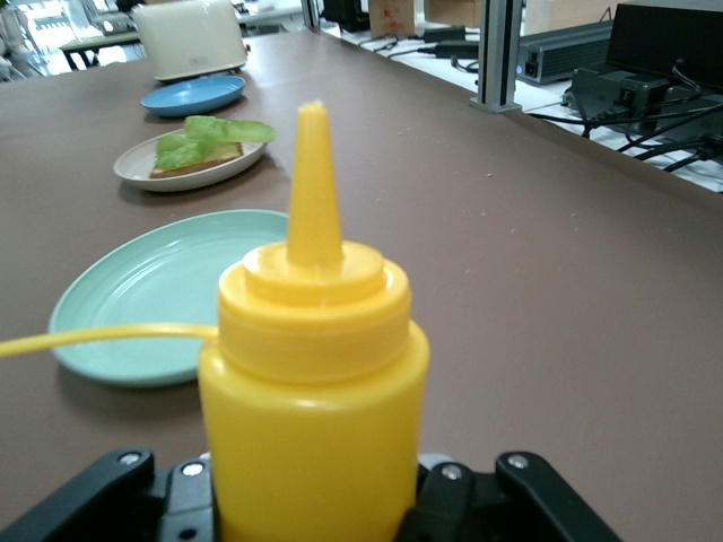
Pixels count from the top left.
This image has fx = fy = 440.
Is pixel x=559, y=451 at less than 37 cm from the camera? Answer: Yes
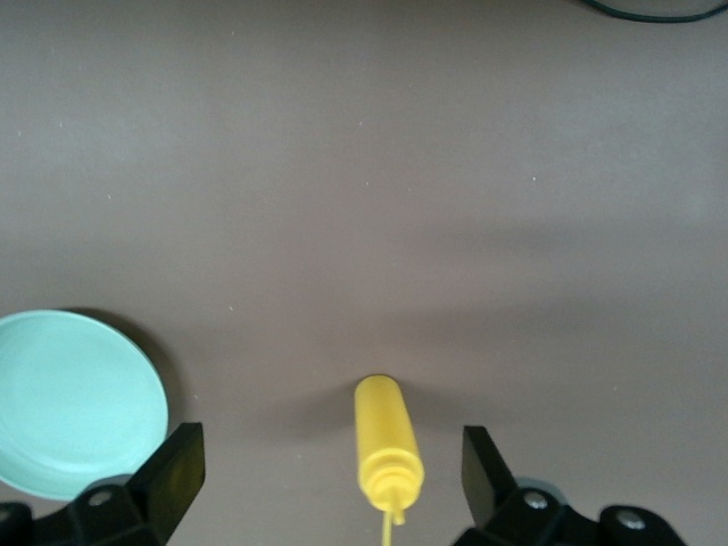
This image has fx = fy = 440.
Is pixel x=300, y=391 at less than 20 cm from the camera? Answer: No
